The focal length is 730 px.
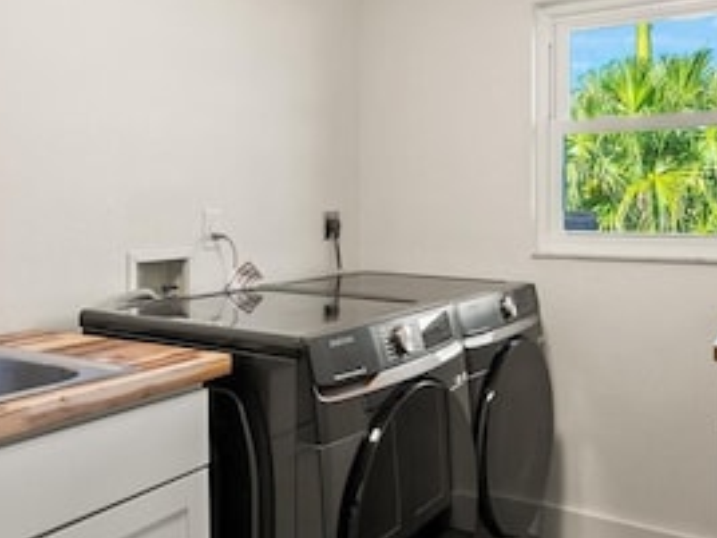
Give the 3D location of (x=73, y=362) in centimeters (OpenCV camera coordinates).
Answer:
(-56, 18, 140)

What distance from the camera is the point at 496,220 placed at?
2783 mm

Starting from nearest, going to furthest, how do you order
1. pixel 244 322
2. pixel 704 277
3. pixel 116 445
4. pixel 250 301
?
pixel 116 445 < pixel 244 322 < pixel 250 301 < pixel 704 277

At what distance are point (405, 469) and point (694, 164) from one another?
1587 millimetres

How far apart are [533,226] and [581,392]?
61cm

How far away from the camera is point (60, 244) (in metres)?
1.81

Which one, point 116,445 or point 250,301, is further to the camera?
point 250,301

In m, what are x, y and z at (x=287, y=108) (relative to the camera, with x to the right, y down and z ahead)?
(-0.27, -0.60, 2.63)

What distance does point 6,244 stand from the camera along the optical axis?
168 cm

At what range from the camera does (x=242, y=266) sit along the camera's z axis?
2.41 m

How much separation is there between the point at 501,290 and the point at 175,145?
1.12m

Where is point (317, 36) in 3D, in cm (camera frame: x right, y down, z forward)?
(-17, -92, 277)

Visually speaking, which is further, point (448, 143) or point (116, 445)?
point (448, 143)

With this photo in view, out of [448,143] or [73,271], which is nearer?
[73,271]

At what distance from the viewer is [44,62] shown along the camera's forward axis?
5.72 feet

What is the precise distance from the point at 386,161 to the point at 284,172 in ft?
1.79

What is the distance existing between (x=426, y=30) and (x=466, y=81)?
0.28 metres

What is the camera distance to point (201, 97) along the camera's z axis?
2.24 metres

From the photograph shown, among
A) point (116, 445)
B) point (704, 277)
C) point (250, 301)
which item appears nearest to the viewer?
point (116, 445)

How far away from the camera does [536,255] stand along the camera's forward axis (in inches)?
107

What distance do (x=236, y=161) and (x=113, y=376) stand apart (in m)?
1.24

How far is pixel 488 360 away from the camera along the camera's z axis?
84.8 inches

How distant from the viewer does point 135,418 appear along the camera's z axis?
1281mm
